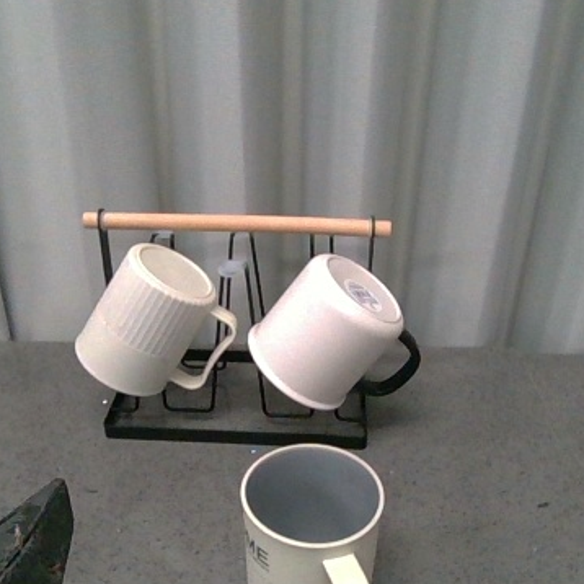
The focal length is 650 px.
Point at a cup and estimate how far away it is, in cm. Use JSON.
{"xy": [314, 498], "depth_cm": 43.0}
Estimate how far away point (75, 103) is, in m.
0.58
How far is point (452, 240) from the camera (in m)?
0.67
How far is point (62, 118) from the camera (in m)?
0.58
